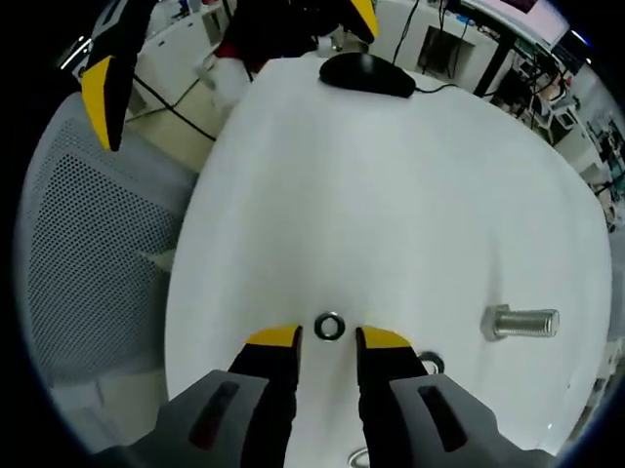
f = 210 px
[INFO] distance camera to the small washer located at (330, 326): 12.0 cm
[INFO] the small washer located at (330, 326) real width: 1.9 cm
